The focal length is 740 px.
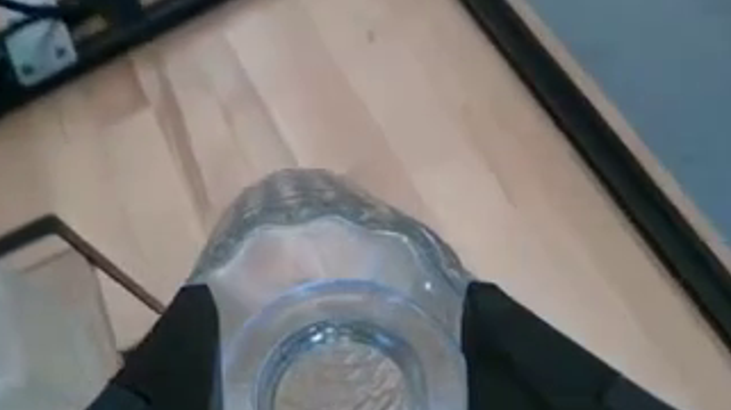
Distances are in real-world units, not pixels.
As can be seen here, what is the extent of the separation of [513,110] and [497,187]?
5.9 centimetres

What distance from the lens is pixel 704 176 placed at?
1.36 m

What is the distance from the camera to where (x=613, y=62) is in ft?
4.88

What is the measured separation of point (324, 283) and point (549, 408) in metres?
0.04

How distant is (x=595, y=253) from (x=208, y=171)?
26.2 centimetres

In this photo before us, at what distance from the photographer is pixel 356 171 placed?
50.9cm

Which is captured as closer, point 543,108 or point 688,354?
point 688,354

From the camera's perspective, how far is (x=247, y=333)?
0.11 meters

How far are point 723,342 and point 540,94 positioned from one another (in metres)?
0.18

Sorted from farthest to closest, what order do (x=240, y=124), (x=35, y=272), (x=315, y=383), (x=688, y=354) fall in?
(x=240, y=124) > (x=688, y=354) > (x=35, y=272) > (x=315, y=383)

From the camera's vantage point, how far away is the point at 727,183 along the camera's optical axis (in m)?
1.35

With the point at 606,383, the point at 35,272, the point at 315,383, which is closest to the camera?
the point at 606,383

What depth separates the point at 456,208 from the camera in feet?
1.60

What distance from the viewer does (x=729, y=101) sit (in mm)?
1420

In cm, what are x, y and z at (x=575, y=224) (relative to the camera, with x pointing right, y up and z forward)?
(12.6, -1.2, 47.5)

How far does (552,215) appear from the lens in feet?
1.57

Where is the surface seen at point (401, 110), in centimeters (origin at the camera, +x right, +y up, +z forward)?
(2.3, 6.6, 52.5)

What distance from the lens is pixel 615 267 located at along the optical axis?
0.46 metres

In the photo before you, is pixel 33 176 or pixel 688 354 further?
pixel 33 176

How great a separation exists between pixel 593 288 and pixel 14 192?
41.5 centimetres

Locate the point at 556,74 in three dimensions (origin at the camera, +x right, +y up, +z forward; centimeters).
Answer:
(12.3, 8.6, 50.8)

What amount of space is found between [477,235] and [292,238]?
0.37 m
